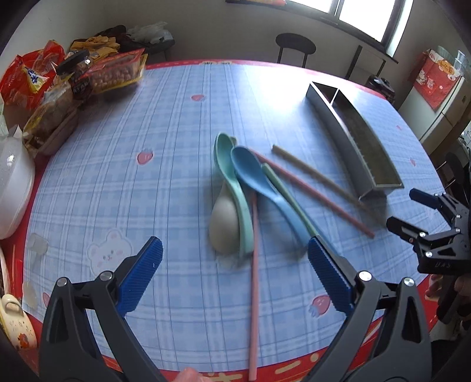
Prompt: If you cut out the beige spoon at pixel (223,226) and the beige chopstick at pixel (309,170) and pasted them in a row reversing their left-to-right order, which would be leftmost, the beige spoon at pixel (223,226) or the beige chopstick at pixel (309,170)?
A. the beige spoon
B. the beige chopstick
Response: B. the beige chopstick

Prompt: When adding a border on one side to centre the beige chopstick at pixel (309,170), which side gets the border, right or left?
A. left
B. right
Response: B. right

